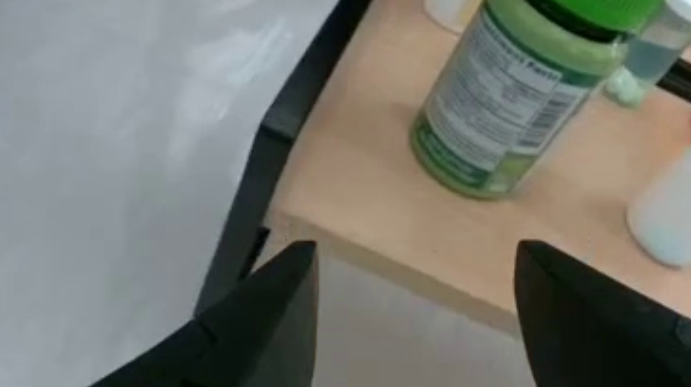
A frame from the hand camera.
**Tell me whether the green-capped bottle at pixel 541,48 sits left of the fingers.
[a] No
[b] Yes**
a

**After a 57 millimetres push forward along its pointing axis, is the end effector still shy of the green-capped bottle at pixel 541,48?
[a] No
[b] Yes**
b

